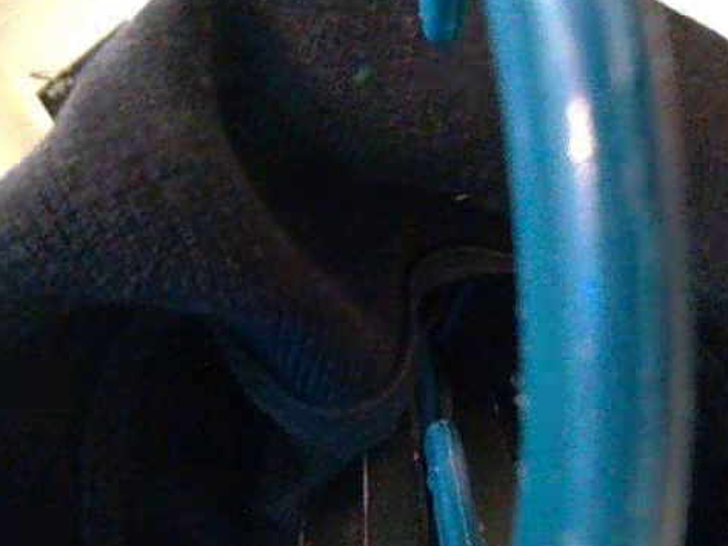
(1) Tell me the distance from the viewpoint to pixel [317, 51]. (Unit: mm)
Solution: Pixel [317, 51] sits about 68mm away.
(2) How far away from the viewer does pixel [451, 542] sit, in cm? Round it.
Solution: Roughly 7cm.
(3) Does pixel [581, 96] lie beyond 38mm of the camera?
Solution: yes
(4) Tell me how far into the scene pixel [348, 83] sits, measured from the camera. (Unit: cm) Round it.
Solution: I'd estimate 7cm.
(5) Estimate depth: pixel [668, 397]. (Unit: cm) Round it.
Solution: 6cm from the camera.
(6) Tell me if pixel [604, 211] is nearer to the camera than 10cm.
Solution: yes
